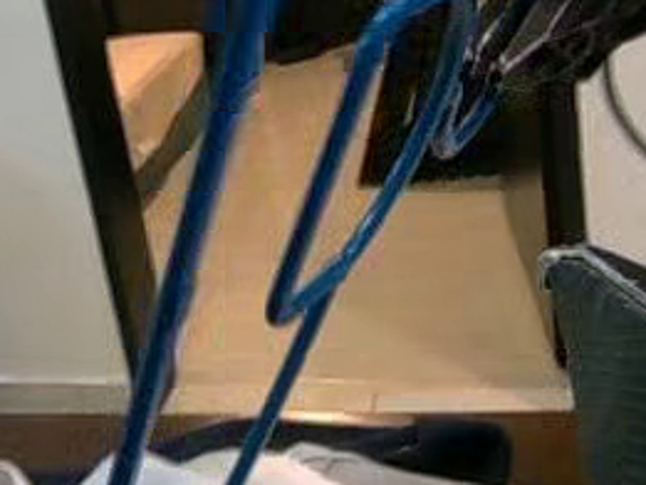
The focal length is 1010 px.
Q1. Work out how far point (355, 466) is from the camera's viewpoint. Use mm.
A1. 554 mm.

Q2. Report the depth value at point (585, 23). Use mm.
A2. The depth is 329 mm.

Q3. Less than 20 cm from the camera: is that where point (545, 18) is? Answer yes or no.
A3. no

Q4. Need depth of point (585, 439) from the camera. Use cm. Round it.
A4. I'd say 11 cm.

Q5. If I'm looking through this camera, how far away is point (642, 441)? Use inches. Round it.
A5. Roughly 4 in from the viewpoint.

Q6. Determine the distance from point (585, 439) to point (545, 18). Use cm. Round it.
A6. 24 cm

